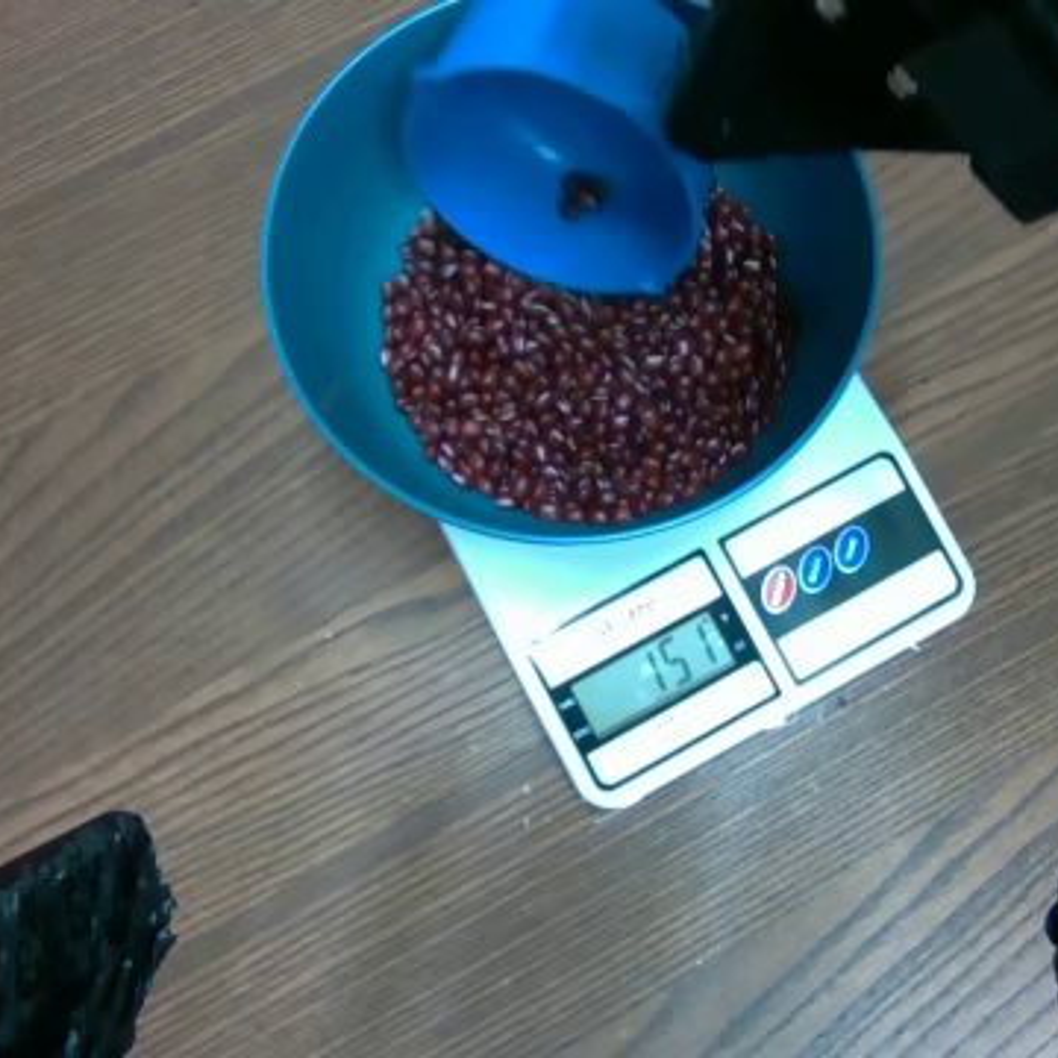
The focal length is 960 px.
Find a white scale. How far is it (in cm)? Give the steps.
Pixel: (689, 630)
Opposite edges: (520, 675), (916, 468)
Apparent span = sqrt((916 - 520)^2 + (675 - 468)^2) = 447 px
True span ≈ 15.3 cm
Distance = focal length * true span / apparent span = 960 * 15.3 / 447 = 32.9 cm
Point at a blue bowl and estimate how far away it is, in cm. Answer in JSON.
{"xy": [348, 201], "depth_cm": 28.9}
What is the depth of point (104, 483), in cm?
34.9
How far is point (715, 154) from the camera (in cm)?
22.3
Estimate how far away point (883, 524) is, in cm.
32.9
